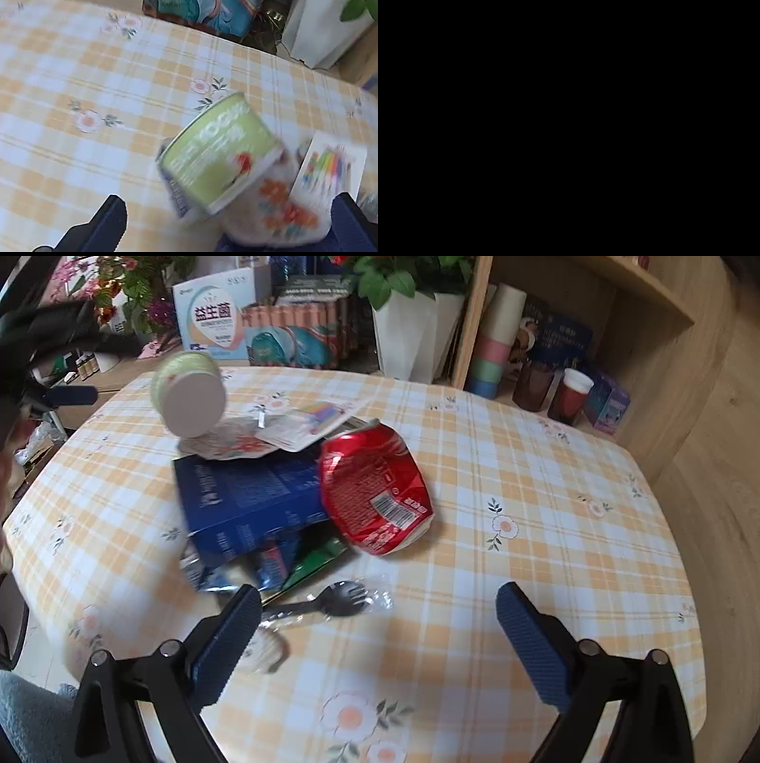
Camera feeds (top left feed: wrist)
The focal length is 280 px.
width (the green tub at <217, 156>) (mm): 72
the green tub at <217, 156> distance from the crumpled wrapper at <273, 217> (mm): 99
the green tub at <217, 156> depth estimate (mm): 171
